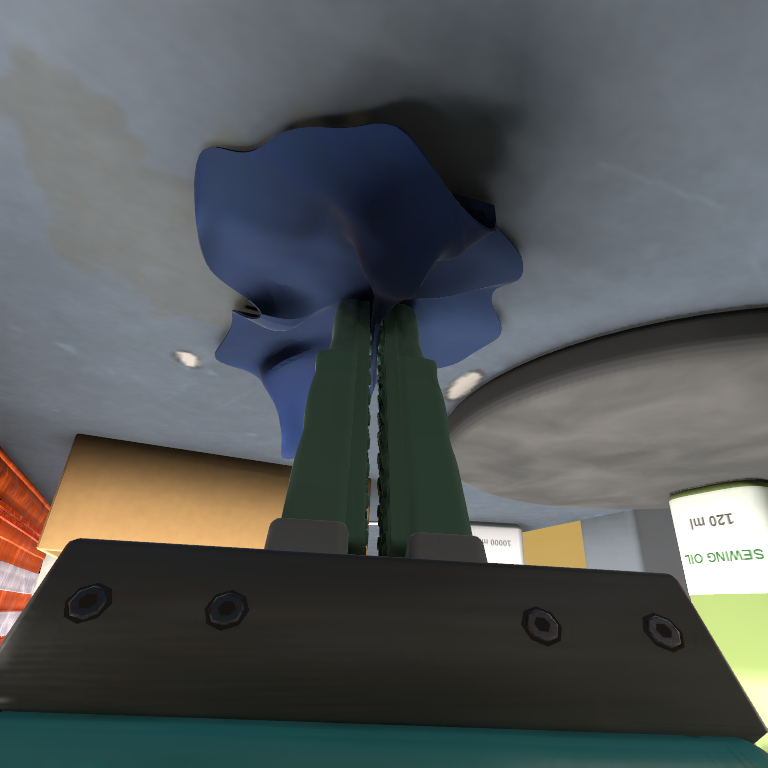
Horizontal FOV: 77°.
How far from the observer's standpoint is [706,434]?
0.701 ft

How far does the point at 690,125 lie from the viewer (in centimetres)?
10.3

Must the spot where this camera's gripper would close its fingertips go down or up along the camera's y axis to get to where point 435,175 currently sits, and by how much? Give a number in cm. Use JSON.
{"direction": "up", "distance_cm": 2.1}

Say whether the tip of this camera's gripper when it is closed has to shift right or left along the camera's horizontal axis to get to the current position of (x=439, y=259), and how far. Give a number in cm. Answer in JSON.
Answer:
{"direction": "right", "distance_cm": 1.8}

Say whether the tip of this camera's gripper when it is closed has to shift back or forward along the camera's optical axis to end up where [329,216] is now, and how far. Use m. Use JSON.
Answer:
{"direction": "back", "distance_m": 0.043}

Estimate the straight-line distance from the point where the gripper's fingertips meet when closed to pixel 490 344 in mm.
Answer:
49

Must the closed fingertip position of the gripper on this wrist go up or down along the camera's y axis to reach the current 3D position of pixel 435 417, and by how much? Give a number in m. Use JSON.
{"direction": "down", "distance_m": 0.028}

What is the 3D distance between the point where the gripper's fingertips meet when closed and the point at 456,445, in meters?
0.10

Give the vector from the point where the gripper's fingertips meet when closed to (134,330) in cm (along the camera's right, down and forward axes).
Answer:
(-9.5, 0.0, 2.2)

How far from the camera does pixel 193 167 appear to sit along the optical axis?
11.8 cm

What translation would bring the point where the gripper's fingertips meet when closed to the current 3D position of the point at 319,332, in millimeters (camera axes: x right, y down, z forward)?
(-21, 2, 12)

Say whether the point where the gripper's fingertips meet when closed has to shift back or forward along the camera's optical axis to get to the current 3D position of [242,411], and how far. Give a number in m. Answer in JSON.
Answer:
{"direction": "forward", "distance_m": 0.092}

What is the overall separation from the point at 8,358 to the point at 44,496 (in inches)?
13.51

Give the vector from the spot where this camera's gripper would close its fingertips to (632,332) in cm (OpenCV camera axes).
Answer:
(9.0, 0.3, 0.1)

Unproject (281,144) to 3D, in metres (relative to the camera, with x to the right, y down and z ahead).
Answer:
(-0.022, -0.052, 0.105)

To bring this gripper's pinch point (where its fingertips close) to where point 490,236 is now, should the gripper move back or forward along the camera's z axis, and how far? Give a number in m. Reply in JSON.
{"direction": "back", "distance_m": 0.036}

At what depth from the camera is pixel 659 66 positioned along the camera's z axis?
0.304 feet

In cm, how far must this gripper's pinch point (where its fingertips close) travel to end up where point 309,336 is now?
2.9

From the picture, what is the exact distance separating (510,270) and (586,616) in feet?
0.33
